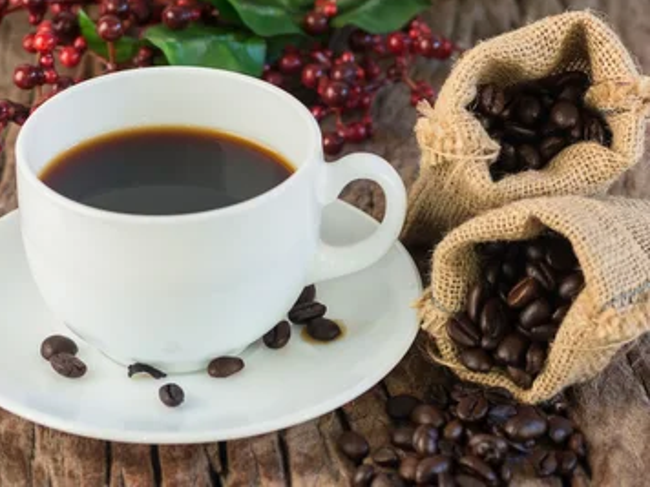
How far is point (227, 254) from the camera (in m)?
0.79
